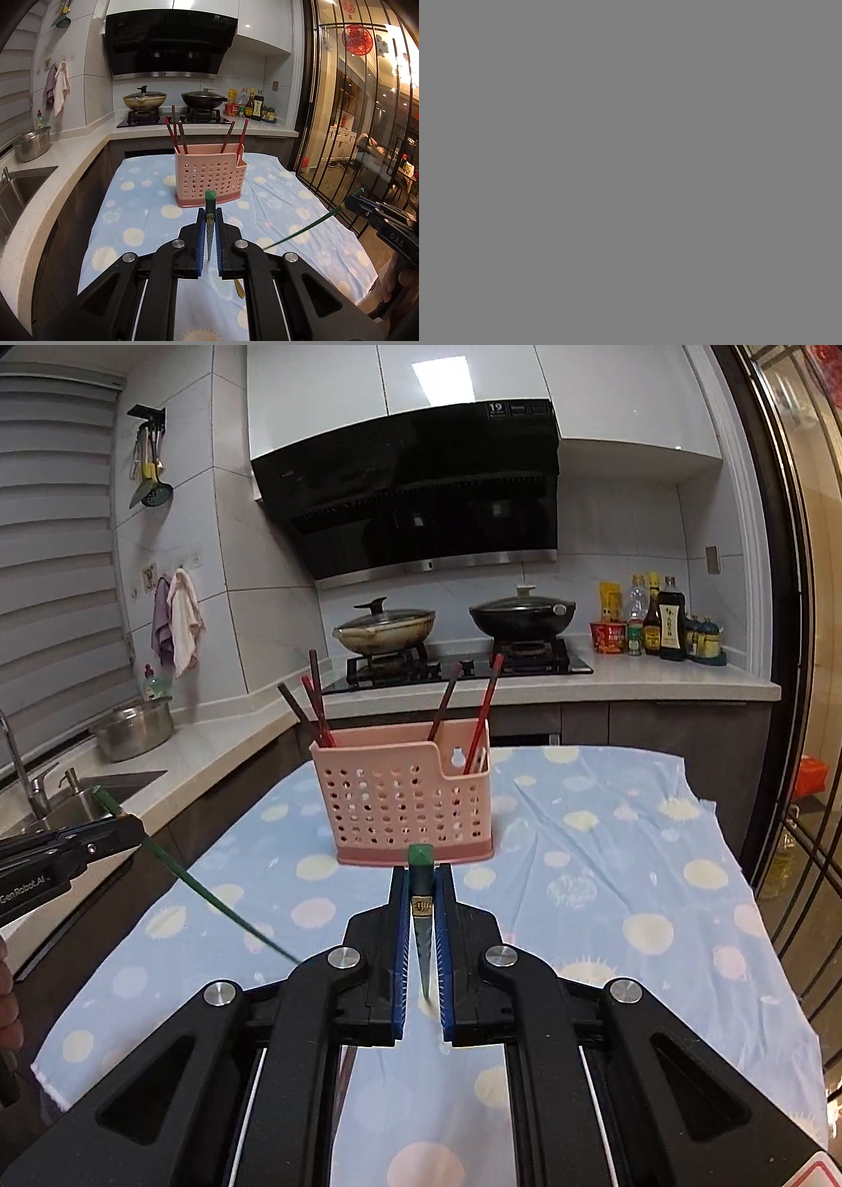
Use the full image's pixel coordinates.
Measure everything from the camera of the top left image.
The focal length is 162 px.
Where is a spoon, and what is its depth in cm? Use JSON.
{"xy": [239, 287], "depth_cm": 22.6}
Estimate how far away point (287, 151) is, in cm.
119.3
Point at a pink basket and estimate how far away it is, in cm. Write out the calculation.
Location: (209, 178)
Edge pixels: (175, 176), (245, 174)
Apparent size = √((245 - 175)² + (176 - 174)²) = 70 px
True size ≈ 18.2 cm
Distance = focal length · true size / apparent size = 162 · 18.2 / 70 = 42.1 cm
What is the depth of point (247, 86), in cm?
142.1
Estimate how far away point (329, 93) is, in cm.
169.2
